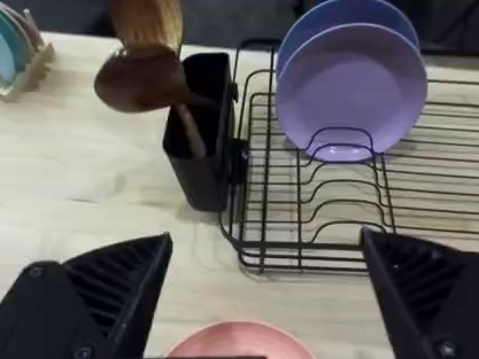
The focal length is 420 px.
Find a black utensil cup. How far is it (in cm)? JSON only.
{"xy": [200, 172], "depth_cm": 39.7}
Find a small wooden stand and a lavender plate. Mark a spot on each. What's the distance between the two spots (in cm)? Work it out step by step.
Small wooden stand: at (26, 80), depth ≈ 60.8 cm
Lavender plate: at (353, 84), depth ≈ 49.3 cm
Gap across the image ≈ 44.9 cm
Depth gap = 60.8 - 49.3 = 11.5 cm
Total distance = sqrt(gap across the image^2 + depth gap^2) = sqrt(44.9^2 + 11.5^2) = 46.3 cm
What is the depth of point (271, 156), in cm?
54.6
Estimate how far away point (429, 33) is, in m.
2.113
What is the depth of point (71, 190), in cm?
51.0
